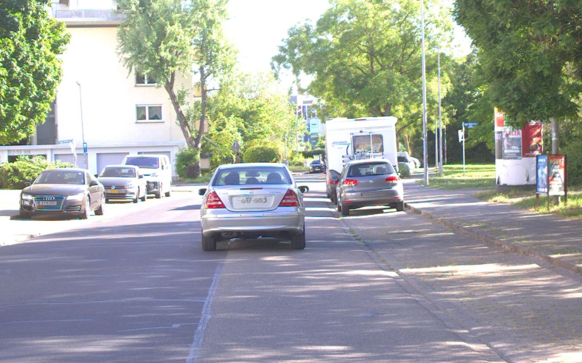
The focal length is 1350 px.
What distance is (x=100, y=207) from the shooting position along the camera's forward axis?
38036 mm

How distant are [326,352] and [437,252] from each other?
1102 centimetres

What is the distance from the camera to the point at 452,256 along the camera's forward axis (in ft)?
67.1

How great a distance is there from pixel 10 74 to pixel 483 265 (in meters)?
34.2

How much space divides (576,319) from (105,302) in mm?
5097

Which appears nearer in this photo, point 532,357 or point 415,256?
point 532,357

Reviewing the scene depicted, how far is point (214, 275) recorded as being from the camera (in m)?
17.9

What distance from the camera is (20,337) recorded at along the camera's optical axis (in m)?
11.9

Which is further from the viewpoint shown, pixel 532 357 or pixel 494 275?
pixel 494 275

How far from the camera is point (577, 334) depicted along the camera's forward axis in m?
11.7

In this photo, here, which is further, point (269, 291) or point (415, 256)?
point (415, 256)

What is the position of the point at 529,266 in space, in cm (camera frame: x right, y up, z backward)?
(319, -113, -1814)

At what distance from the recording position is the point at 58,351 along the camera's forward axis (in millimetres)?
10919

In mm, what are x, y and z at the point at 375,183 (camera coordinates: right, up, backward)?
(2296, -54, -36554)

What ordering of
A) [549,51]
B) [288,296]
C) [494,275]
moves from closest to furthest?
[288,296] → [494,275] → [549,51]

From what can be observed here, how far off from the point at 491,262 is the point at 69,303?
6.89m

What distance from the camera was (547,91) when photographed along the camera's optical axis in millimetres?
23005

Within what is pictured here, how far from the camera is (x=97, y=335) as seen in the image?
11.9 metres

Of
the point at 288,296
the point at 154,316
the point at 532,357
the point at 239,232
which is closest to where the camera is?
the point at 532,357

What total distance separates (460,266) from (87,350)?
8.71 meters

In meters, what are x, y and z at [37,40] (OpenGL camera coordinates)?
(-9.71, 5.39, -51.34)

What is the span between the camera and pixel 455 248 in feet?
73.3

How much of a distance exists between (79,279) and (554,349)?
841 centimetres
